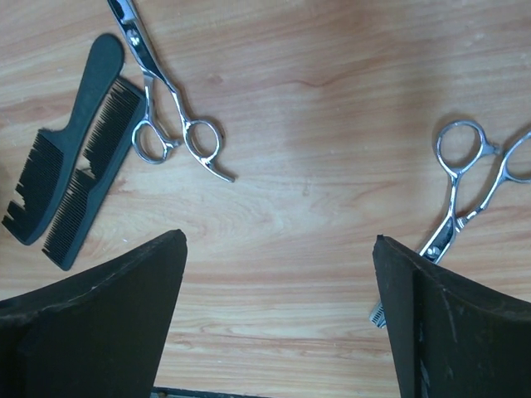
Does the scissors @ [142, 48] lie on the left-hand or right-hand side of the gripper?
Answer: left
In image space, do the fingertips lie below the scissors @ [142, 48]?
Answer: yes
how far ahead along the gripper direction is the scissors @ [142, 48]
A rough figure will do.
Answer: 11 centimeters
